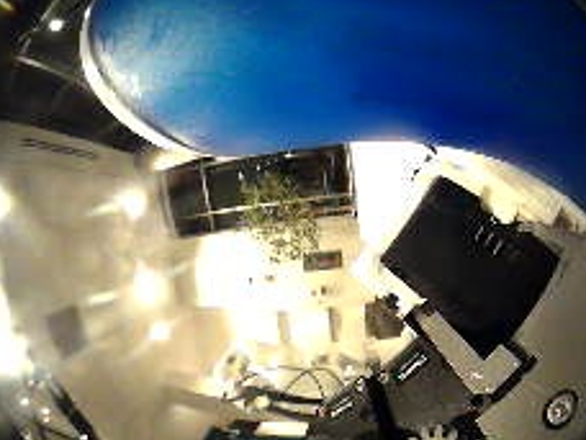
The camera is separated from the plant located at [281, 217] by 248 centimeters.
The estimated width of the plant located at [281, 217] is 80 centimeters.
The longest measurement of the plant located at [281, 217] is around 116 centimeters.
